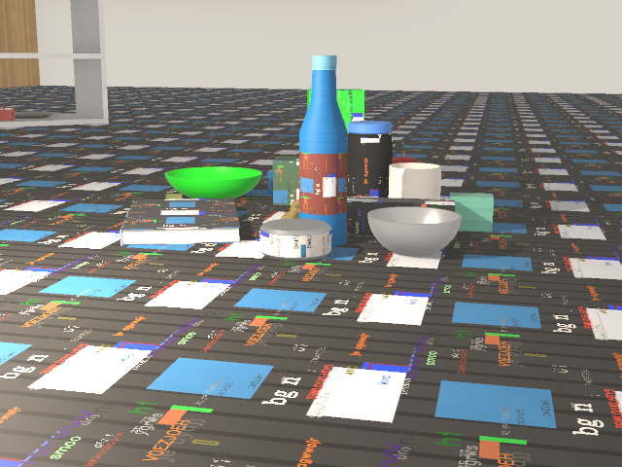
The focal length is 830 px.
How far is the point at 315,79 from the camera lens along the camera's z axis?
1005 millimetres

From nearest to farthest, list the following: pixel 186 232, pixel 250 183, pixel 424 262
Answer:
1. pixel 424 262
2. pixel 186 232
3. pixel 250 183

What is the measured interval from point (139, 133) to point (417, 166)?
4.669 ft

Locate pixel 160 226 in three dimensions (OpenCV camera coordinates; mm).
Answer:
(-189, -9, 1046)

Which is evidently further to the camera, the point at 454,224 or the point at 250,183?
the point at 250,183

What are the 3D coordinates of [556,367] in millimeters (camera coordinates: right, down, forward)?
(187, 102, 634)

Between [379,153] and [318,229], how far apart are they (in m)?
0.281

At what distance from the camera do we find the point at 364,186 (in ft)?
3.976

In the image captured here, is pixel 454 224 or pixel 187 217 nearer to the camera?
pixel 454 224

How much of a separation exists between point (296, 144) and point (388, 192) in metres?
1.001

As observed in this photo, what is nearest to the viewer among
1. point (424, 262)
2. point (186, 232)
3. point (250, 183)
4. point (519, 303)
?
point (519, 303)

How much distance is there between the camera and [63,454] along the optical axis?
49.1cm

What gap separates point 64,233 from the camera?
3.605 feet

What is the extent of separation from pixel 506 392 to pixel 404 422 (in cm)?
9.2

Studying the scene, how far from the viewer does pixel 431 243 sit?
0.956 m

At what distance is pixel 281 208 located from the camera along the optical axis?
1.281 m

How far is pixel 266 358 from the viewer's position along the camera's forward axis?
649 millimetres

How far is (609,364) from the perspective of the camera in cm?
64.1

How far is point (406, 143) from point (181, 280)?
145.5 cm

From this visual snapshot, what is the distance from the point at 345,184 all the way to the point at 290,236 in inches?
4.90

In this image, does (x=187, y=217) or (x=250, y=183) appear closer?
(x=187, y=217)

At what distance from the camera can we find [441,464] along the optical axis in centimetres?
48.2

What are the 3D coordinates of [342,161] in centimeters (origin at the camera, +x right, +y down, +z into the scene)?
(3.9, -8.9, 101.7)
